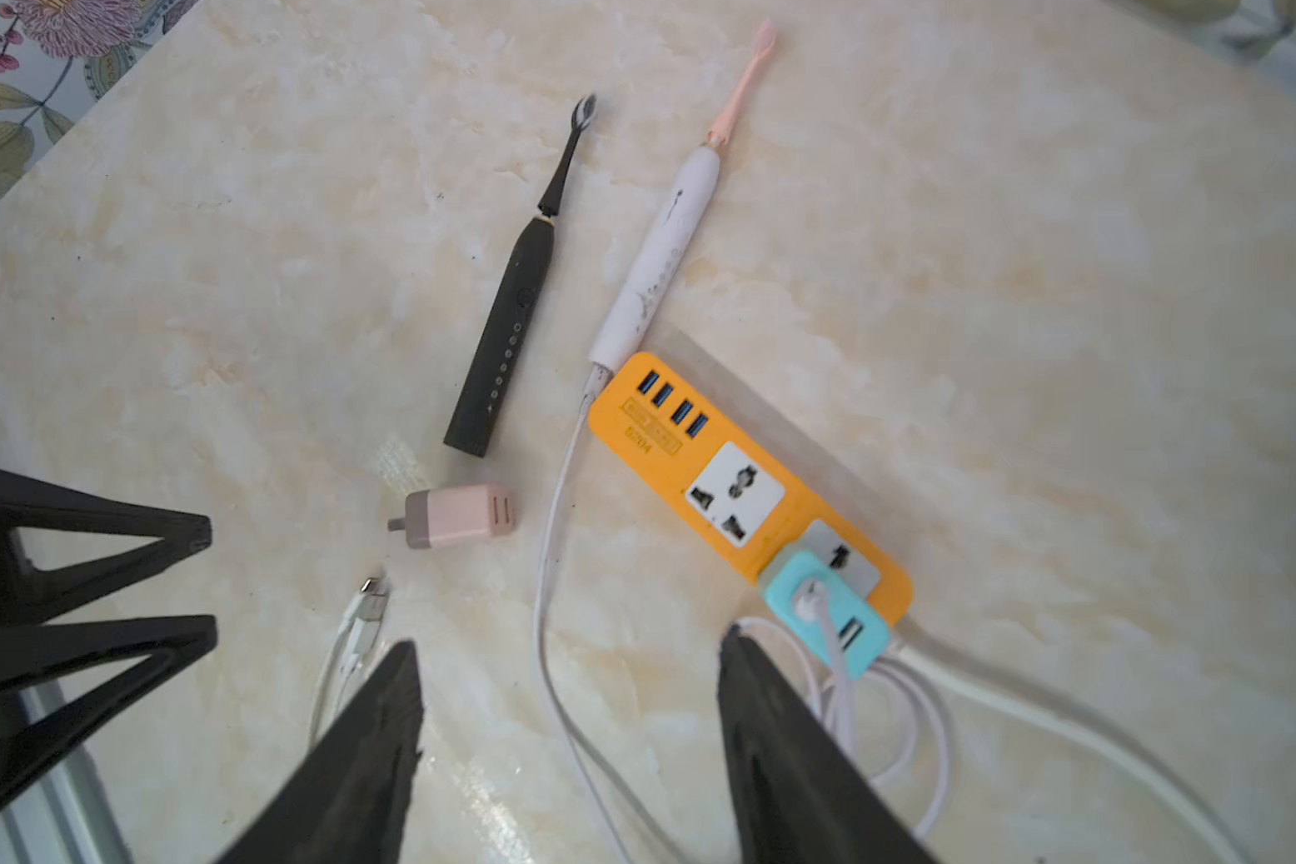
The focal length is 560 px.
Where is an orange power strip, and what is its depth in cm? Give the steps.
Position in the image: (716, 476)
Edges: (714, 548), (784, 467)
Apparent size = sqrt((784 - 714)^2 + (548 - 467)^2) = 107 px
True size ≈ 4.8 cm
Depth = focal length * true size / apparent size = 560 * 4.8 / 107 = 25.1 cm
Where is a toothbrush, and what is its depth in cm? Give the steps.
Position in the image: (494, 365)
Edges: (463, 450), (593, 94)
Apparent size = sqrt((593 - 463)^2 + (450 - 94)^2) = 379 px
True size ≈ 21.9 cm
Depth = focal length * true size / apparent size = 560 * 21.9 / 379 = 32.4 cm
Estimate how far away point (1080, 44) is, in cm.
30.5
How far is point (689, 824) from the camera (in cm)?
26.2
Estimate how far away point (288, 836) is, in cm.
6.0
